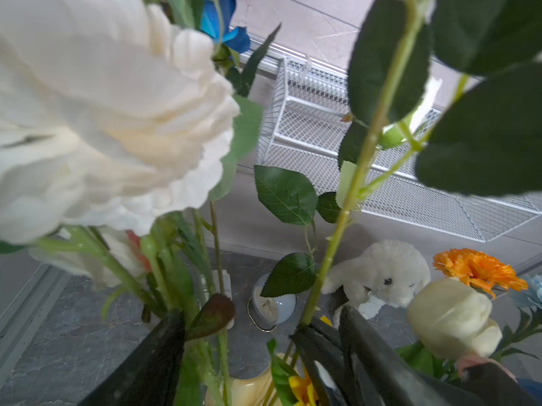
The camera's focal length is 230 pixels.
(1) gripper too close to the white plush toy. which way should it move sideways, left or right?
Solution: left
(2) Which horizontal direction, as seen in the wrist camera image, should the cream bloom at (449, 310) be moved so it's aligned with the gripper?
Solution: left
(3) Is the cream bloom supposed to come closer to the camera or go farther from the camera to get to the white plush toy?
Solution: farther
